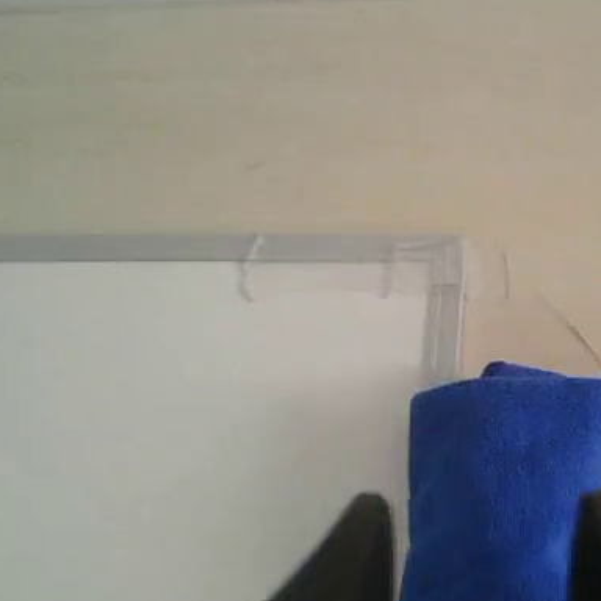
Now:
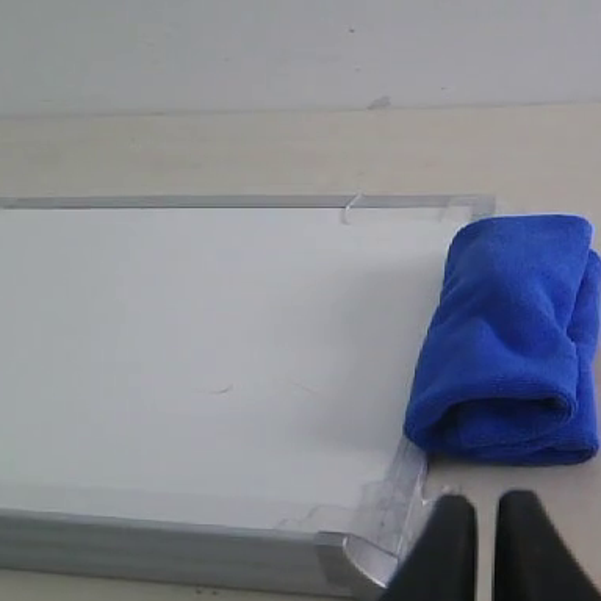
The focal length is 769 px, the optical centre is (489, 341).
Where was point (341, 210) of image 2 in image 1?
[238, 266]
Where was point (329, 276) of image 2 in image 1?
[242, 422]
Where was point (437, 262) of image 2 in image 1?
[393, 392]
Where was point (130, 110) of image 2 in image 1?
out of view
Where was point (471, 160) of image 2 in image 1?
[414, 141]
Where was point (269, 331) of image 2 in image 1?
[174, 546]
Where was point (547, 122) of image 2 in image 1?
[514, 48]
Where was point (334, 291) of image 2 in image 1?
[253, 456]
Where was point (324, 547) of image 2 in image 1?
out of view
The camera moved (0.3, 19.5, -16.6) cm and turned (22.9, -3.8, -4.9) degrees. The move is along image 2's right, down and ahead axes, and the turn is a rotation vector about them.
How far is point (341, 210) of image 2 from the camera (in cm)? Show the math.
In image 1: (238, 266)
Lens distortion: small
With the camera's turn undone = (238, 266) rotated by (-22.9, 3.8, 4.9) degrees = (280, 559)
Shift in y = 559 - 210 = 349 px
Pixels from centre = 559 - 341 = 218 px
Depth = (focal length × move down - pixels from centre × move ahead) / shift = (769 × 19.5 - 218 × (-16.6)) / 349 = (14995.5 - (-3618.8)) / 349 = 18614.3 / 349 = 53.3 cm
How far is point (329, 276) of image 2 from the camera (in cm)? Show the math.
In image 1: (242, 422)
Lens distortion: small
With the camera's turn undone = (242, 422) rotated by (-22.9, 3.8, 4.9) degrees = (249, 737)
Shift in y = 737 - 276 = 461 px
Pixels from centre = 737 - 341 = 396 px
Depth = (focal length × move down - pixels from centre × move ahead) / shift = (769 × 19.5 - 396 × (-16.6)) / 461 = (14995.5 - (-6573.6)) / 461 = 21569.1 / 461 = 46.8 cm
